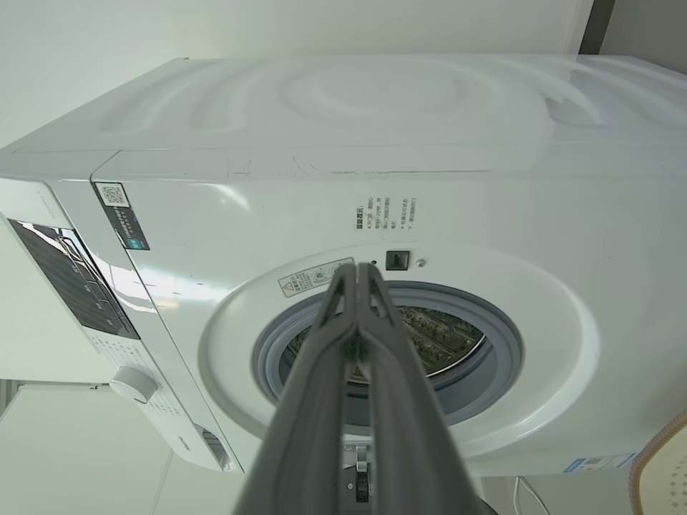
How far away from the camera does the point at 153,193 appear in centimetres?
27.5

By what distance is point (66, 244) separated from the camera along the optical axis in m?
0.318

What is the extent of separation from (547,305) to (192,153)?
0.378m

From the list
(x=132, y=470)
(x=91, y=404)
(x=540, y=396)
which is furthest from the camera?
(x=91, y=404)

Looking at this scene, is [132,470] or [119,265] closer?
[119,265]

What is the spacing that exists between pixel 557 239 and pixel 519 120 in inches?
5.28

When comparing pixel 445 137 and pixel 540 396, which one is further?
pixel 540 396

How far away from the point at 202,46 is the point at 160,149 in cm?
53.9

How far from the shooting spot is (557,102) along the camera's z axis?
1.309ft

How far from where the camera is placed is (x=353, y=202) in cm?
27.6

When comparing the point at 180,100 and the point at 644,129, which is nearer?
the point at 644,129

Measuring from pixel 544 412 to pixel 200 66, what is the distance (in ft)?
2.535

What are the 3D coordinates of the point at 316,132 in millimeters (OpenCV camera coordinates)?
(-25, -116, 327)

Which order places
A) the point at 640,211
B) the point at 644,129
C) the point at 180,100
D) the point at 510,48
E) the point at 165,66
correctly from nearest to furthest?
the point at 640,211 < the point at 644,129 < the point at 180,100 < the point at 165,66 < the point at 510,48

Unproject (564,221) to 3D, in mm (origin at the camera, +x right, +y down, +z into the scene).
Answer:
(181, -30, 282)

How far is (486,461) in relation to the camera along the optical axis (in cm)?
58.7

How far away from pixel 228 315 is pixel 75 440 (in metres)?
1.430

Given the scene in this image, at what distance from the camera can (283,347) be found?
421mm

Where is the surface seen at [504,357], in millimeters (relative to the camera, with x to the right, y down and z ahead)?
(198, 124, 430)

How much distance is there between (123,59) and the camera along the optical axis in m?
0.718

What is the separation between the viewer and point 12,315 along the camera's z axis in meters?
1.225

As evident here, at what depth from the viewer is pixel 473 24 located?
2.270 feet

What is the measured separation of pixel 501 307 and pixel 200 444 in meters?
0.522
